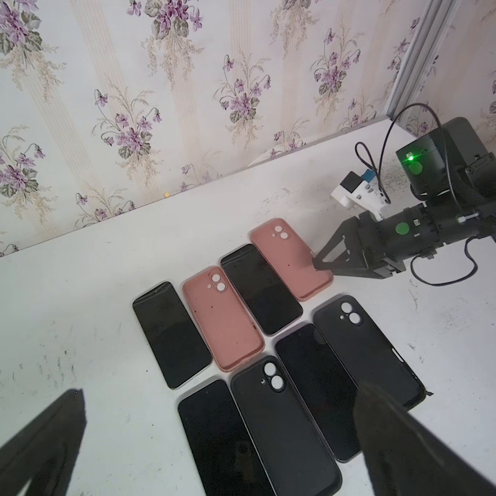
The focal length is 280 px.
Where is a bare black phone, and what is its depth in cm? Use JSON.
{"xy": [261, 289], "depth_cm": 45.2}
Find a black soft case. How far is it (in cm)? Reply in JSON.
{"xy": [368, 348], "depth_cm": 39.1}
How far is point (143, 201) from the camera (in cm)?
60.6
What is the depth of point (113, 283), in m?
0.481
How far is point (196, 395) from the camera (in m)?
0.365
